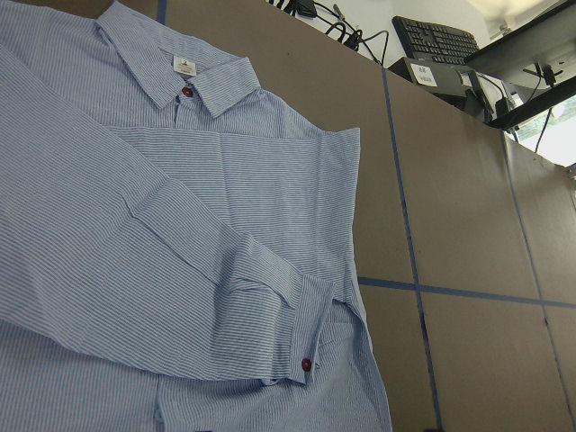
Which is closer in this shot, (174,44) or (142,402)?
(142,402)

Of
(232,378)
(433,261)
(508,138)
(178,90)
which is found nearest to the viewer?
(232,378)

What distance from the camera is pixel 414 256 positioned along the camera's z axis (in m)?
0.628

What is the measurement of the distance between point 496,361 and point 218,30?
2.123ft

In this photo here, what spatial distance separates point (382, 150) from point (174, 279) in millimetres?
414

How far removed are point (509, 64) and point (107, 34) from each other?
0.895 metres

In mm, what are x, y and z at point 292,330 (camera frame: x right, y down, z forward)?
(5, 119, 443)

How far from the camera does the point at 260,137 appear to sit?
510 millimetres

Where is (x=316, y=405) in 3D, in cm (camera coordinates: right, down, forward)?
(2.9, 19.5, 43.6)

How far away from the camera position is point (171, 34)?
0.482m

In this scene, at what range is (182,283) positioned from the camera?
0.391 meters

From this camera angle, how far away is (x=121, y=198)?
378mm

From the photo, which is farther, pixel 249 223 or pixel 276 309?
pixel 249 223

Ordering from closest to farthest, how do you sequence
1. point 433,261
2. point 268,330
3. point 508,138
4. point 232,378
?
1. point 232,378
2. point 268,330
3. point 433,261
4. point 508,138

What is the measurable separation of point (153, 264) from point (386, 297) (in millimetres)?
318

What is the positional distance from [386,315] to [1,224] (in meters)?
0.436

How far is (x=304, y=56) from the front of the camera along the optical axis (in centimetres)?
62.5

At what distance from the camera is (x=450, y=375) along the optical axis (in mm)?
589

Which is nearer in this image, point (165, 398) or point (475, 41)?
point (165, 398)

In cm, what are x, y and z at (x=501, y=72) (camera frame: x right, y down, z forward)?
(50.9, -34.9, 99.7)

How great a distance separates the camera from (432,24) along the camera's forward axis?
3.854 feet

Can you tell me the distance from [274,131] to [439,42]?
856mm

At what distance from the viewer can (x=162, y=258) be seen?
0.387m
